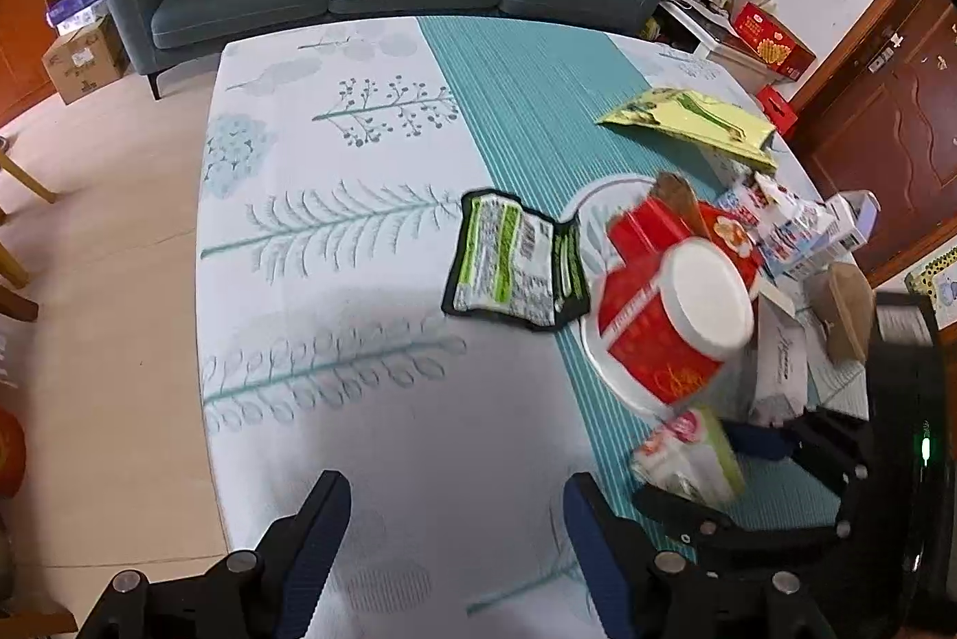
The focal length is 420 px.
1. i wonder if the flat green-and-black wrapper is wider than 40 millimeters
yes
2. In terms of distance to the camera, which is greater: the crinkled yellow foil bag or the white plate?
the crinkled yellow foil bag
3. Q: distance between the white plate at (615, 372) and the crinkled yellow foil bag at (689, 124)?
214 millimeters
